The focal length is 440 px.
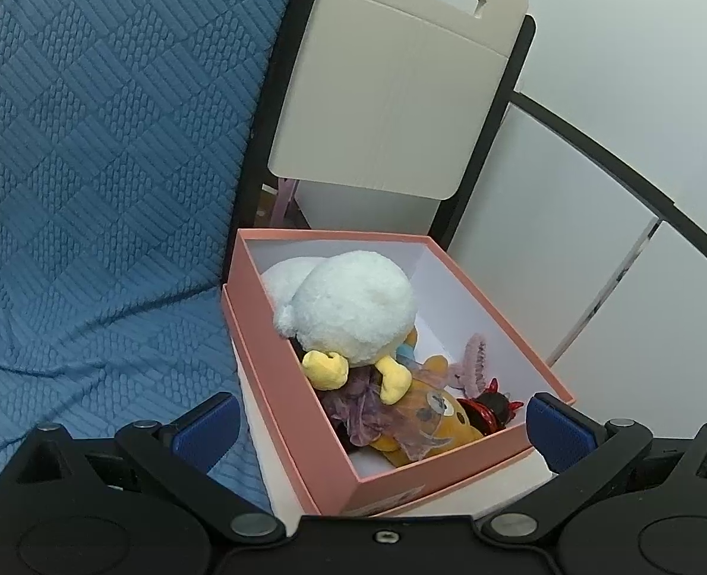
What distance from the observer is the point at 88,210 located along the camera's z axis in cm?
49.6

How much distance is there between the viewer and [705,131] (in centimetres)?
42.6

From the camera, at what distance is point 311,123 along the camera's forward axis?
1.701ft

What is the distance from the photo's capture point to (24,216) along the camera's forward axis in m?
0.453

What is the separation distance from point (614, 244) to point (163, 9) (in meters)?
0.676

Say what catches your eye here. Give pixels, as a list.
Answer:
- pink box (299, 426)

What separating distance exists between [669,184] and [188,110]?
24.69 inches

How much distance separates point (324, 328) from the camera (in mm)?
407

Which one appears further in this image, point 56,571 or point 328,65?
point 328,65

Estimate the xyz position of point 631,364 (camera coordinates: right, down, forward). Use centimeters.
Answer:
(37.3, 10.1, 51.0)

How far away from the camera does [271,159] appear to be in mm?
527

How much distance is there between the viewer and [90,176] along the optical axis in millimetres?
476

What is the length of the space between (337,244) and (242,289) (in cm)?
16.0

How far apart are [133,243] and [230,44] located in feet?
0.922

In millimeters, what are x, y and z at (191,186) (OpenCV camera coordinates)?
(-203, -126, 522)

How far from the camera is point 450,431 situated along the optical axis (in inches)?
16.92

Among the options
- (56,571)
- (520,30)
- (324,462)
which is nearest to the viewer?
(56,571)
